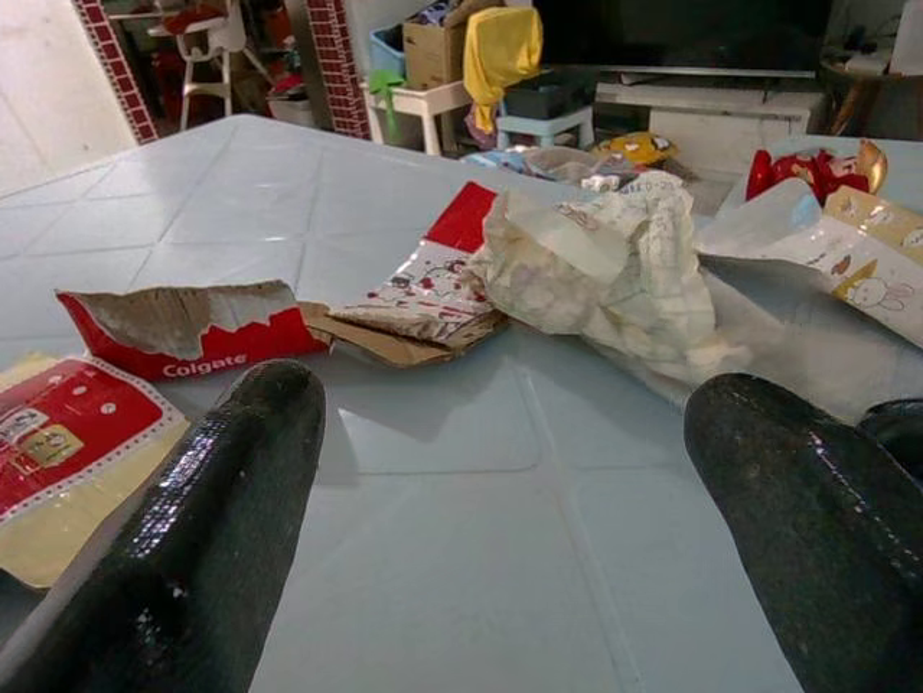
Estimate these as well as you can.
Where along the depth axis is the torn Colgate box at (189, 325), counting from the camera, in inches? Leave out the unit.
10.6
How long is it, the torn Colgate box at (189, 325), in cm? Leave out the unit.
10.8
